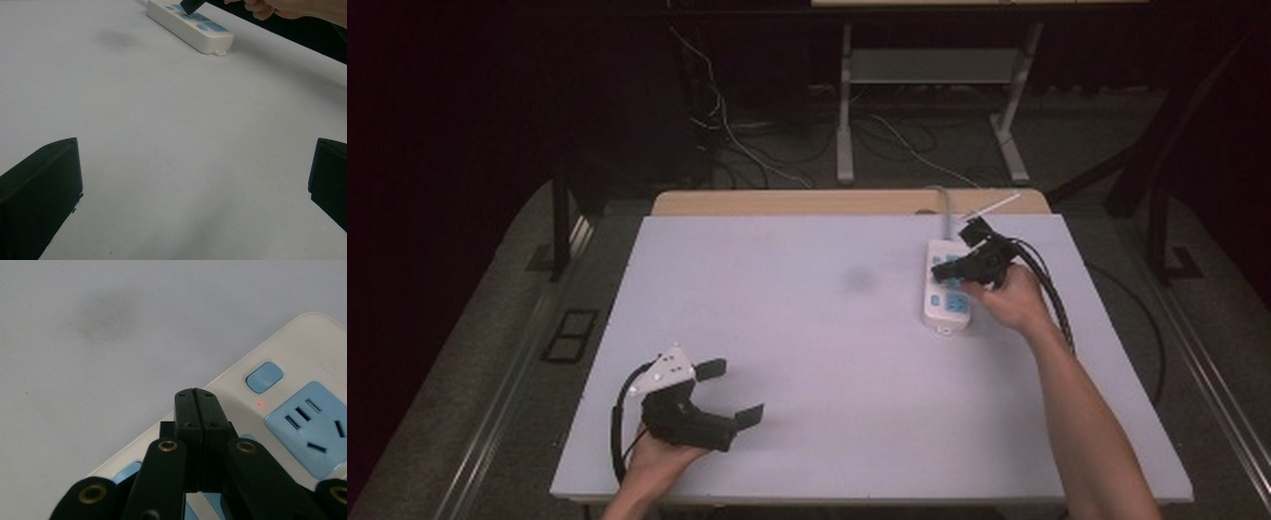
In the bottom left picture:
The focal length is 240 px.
Depth to the blue button near column 265, row 376, please. Measure in metres.
0.119 m.
How wide is the blue button near column 265, row 376 where the fingers would close on it? Measure in metres.
0.011 m.
How long is the blue button near column 265, row 376 from one end to the other? Measure in metres.
0.018 m.
Between the blue button near column 265, row 376 and the small red light near column 261, row 404, how far is it? Measure in metres.
0.015 m.
